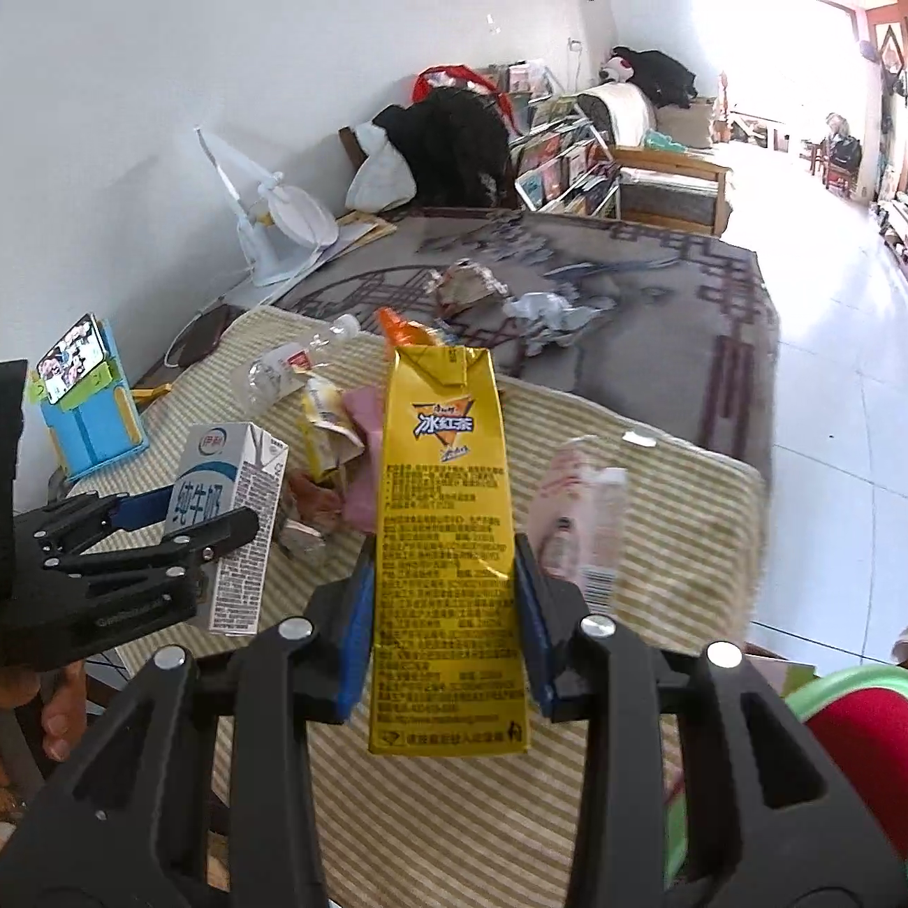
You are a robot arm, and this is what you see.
**Question:** Could you tell me the width of the yellow iced tea carton @ x=443, y=545?
(A) 3.7 cm
(B) 2.4 cm
**Answer:** (A)

**Question:** Which is the closer of the two, the milk carton @ x=249, y=573 or the yellow iced tea carton @ x=443, y=545?
(A) the milk carton
(B) the yellow iced tea carton
**Answer:** (B)

